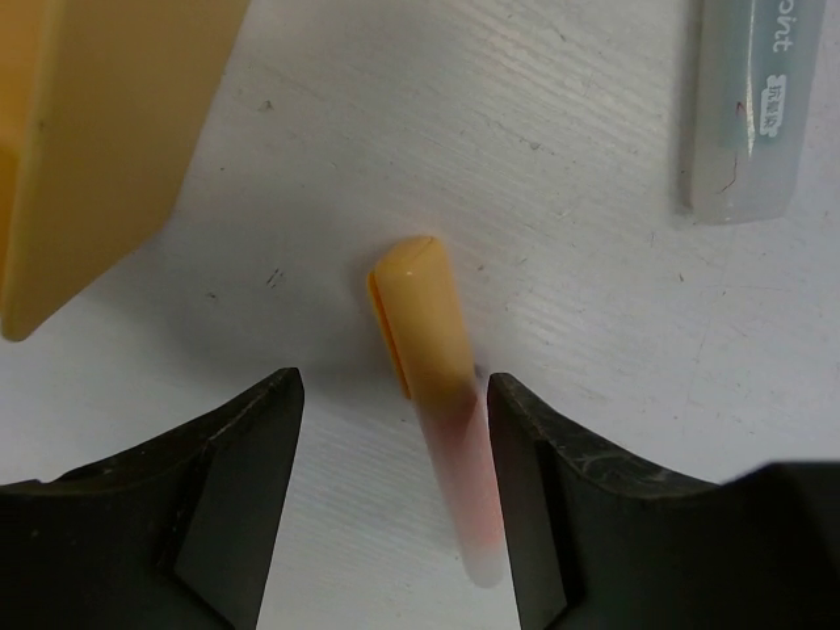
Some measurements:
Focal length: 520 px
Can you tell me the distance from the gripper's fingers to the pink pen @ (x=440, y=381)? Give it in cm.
1.5
